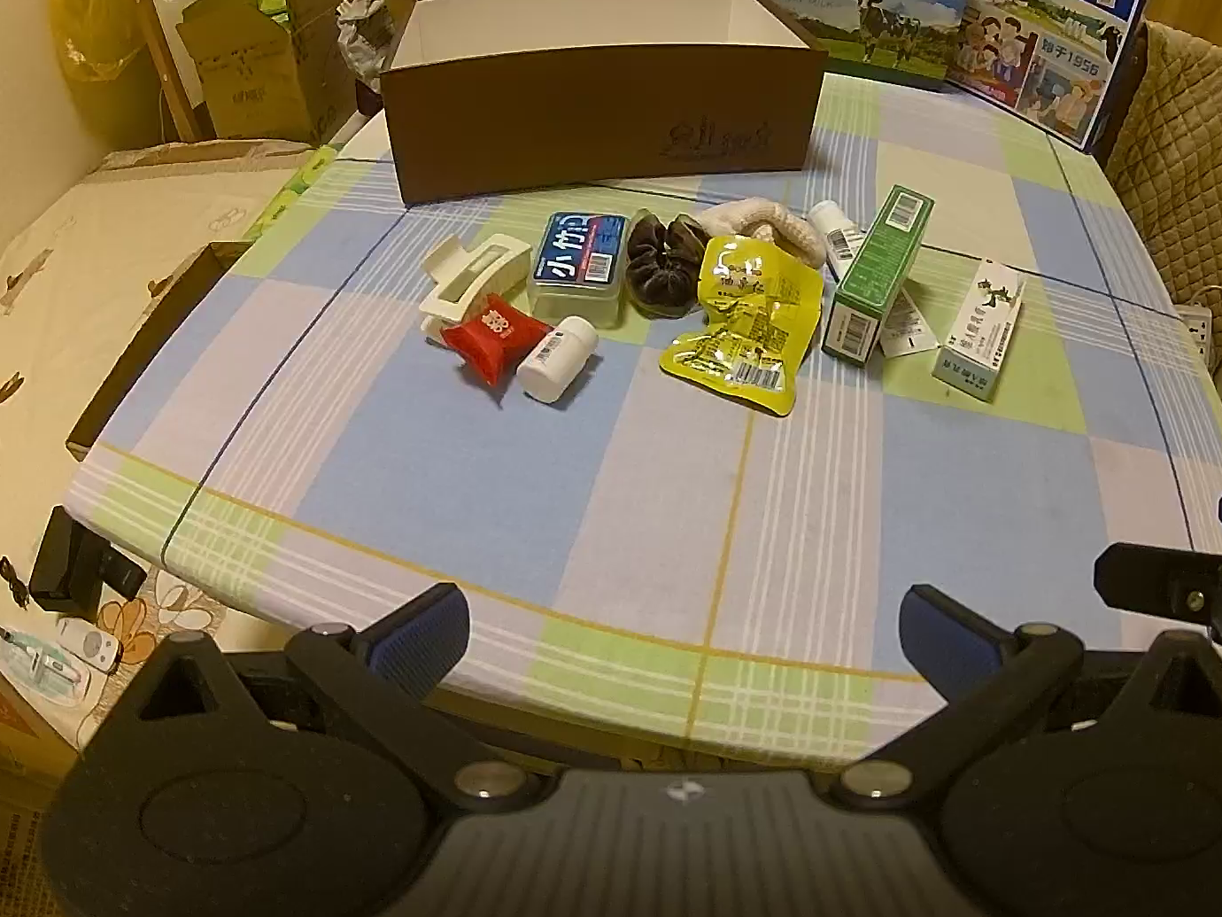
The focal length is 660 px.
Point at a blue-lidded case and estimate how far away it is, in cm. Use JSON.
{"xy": [579, 268], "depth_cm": 38.7}
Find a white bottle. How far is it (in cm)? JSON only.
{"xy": [555, 360], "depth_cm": 34.4}
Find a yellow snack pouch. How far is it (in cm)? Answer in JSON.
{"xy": [744, 324], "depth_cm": 38.2}
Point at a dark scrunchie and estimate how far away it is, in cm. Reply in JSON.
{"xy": [666, 264], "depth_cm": 40.2}
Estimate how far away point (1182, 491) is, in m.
0.35
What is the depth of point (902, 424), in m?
0.37
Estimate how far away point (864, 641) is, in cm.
28.5
